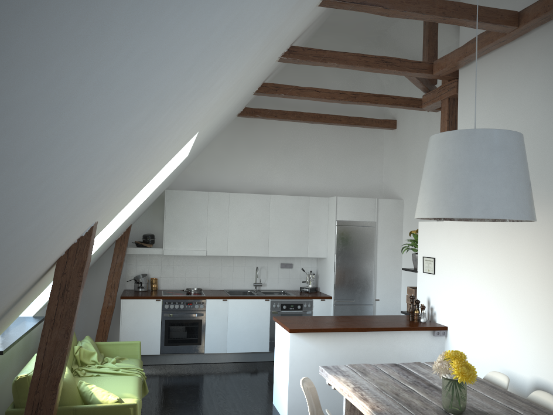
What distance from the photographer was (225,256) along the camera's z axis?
310 inches

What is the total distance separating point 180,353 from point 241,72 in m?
4.88

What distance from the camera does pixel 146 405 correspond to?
17.6ft

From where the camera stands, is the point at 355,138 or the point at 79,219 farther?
the point at 355,138

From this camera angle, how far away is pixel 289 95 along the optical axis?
251 inches

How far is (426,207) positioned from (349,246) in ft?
14.8

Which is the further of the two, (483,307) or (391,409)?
(483,307)

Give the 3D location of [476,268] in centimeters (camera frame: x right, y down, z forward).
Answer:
(188, 57, 486)

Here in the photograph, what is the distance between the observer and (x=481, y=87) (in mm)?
4915

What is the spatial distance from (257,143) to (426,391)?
17.1ft

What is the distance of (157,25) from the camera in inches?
39.3

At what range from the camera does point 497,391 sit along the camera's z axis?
3.57m

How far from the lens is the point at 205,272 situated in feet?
25.6

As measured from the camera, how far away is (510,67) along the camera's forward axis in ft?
14.8

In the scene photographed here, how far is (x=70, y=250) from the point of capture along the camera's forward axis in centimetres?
283

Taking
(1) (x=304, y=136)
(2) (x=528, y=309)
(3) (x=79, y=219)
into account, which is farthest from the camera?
(1) (x=304, y=136)

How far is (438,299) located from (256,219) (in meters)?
2.98

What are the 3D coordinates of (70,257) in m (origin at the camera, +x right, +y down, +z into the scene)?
(-1.12, 0.27, 2.83)

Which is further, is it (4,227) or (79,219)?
(79,219)

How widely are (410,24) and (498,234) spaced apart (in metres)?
3.61

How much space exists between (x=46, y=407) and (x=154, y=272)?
4899 millimetres

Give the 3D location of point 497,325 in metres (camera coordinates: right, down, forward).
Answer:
(1.94, 1.04, 4.53)

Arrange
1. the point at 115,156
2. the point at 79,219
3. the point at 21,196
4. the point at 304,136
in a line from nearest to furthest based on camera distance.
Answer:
1. the point at 21,196
2. the point at 115,156
3. the point at 79,219
4. the point at 304,136
